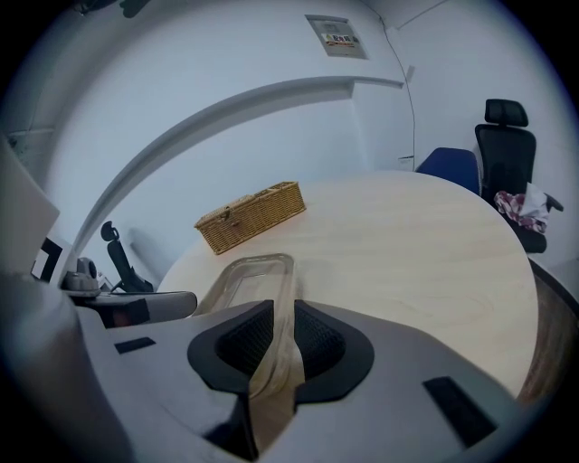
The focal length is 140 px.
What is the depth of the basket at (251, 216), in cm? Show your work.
Real size ≈ 28.7 cm
Edges: (204, 238), (300, 191)
Size in pixels = √((300 - 204)² + (238 - 191)²) = 107 px
Depth = focal length · real size / size in pixels = 140 · 28.7 / 107 = 37.6 cm
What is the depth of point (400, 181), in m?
0.373
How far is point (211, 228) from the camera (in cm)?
31.1
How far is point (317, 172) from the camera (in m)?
1.081
